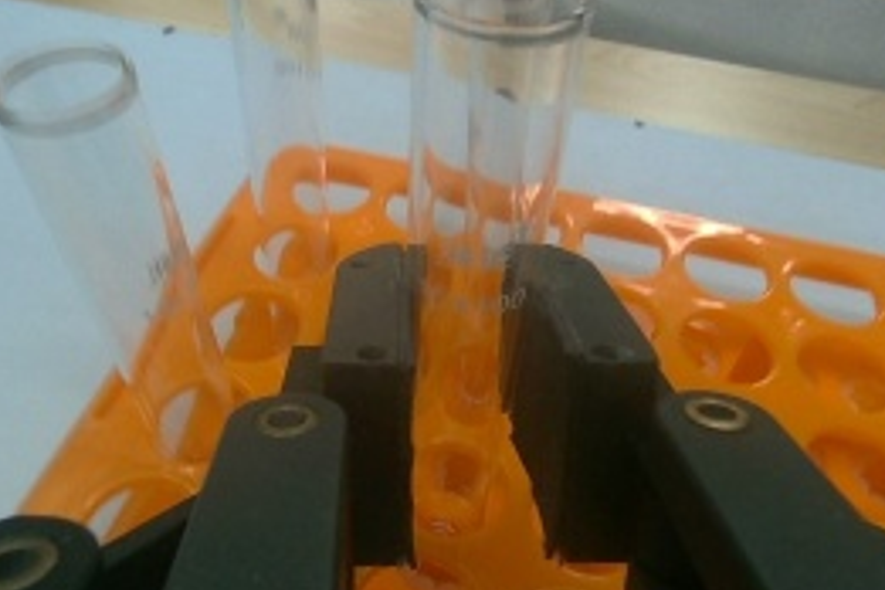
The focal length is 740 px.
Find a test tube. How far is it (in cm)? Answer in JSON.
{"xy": [283, 171], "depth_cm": 14.9}
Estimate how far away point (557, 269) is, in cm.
9.3
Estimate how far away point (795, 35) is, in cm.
182.1
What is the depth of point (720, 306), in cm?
15.2
